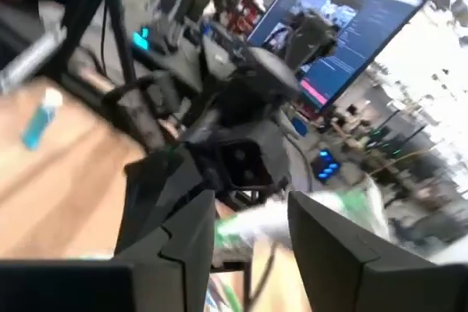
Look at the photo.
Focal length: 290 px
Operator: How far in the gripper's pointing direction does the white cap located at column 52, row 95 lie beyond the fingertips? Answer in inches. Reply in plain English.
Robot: Ignoring sideways offset, the white cap located at column 52, row 95 is ahead of the fingertips along the gripper's pointing direction by 12.4 inches.
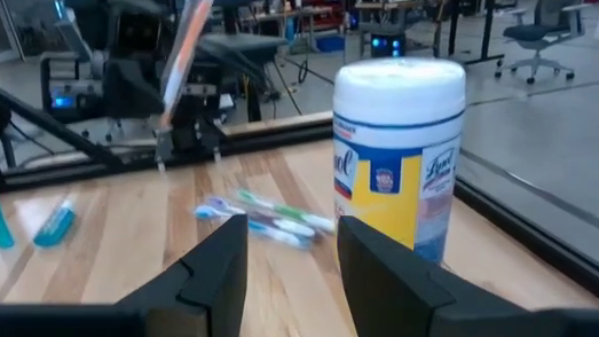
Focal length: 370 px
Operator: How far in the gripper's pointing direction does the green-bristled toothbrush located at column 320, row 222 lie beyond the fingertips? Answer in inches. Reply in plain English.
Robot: Ignoring sideways offset, the green-bristled toothbrush located at column 320, row 222 is ahead of the fingertips along the gripper's pointing direction by 12.9 inches.
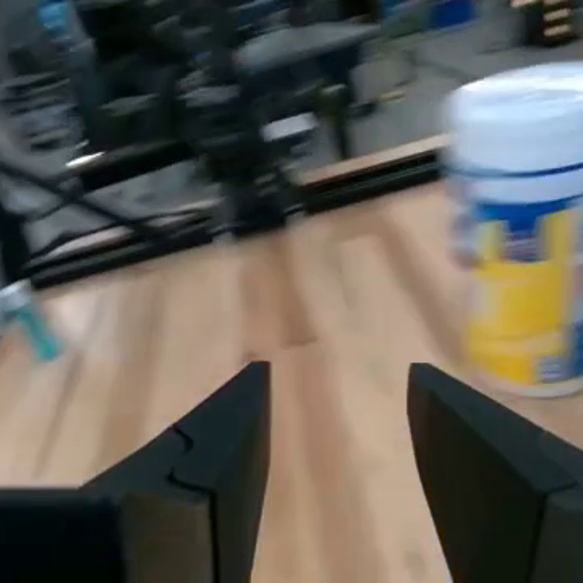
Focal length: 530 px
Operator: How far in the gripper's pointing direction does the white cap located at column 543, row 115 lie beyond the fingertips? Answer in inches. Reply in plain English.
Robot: Ignoring sideways offset, the white cap located at column 543, row 115 is ahead of the fingertips along the gripper's pointing direction by 7.9 inches.
